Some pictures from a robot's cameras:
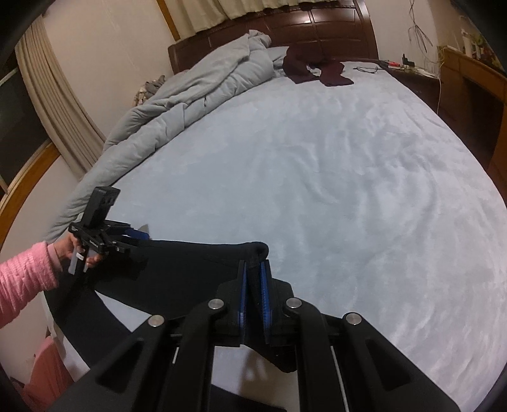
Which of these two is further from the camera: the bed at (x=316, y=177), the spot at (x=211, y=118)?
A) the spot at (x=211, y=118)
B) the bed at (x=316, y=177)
A) the spot at (x=211, y=118)
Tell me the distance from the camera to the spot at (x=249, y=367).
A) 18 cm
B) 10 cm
A) 18 cm
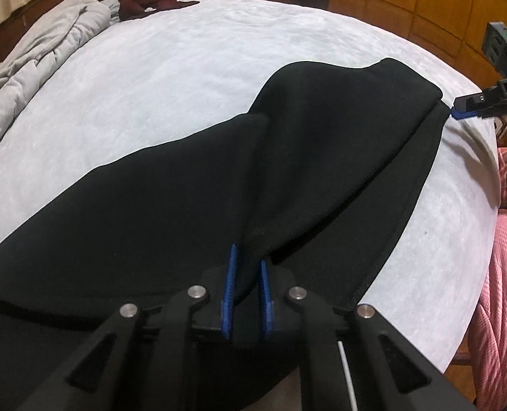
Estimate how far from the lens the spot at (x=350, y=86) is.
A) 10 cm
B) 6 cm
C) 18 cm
C) 18 cm
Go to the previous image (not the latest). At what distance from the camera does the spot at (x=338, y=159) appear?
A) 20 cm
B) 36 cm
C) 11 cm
B) 36 cm
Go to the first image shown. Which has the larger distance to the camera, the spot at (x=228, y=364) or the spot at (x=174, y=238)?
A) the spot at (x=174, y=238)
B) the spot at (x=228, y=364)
A) the spot at (x=174, y=238)
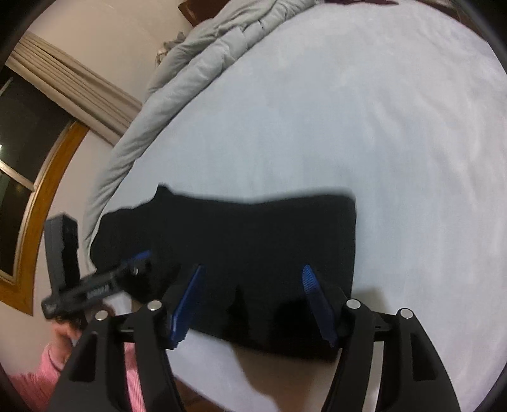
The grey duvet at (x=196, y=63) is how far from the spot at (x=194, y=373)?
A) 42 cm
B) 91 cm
B) 91 cm
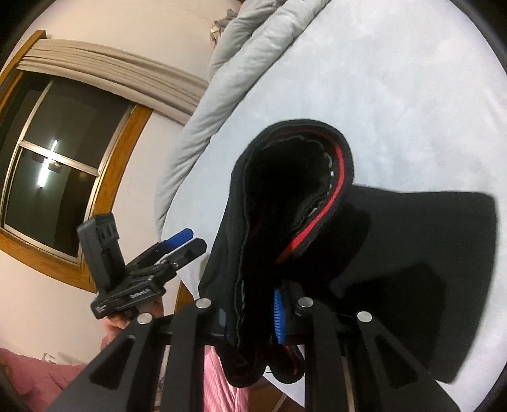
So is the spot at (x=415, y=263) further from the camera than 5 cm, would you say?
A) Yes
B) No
A) Yes
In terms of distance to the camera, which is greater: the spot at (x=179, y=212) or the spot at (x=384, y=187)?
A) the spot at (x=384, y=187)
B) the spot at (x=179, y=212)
B) the spot at (x=179, y=212)
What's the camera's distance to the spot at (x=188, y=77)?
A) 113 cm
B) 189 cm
A) 113 cm
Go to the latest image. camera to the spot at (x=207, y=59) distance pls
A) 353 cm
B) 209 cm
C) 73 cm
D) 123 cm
D) 123 cm
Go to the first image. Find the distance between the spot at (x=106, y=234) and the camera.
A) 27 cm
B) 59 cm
A) 27 cm
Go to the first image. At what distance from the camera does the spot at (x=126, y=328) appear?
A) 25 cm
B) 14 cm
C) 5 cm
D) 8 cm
A) 25 cm
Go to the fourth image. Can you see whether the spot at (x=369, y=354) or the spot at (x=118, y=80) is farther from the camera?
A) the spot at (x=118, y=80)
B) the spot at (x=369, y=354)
A) the spot at (x=118, y=80)
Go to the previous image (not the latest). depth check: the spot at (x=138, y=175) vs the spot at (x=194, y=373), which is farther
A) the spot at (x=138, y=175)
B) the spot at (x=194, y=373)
A) the spot at (x=138, y=175)
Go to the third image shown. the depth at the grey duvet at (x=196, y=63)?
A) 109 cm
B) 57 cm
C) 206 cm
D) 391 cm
B) 57 cm
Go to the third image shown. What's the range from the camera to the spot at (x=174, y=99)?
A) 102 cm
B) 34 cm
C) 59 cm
C) 59 cm
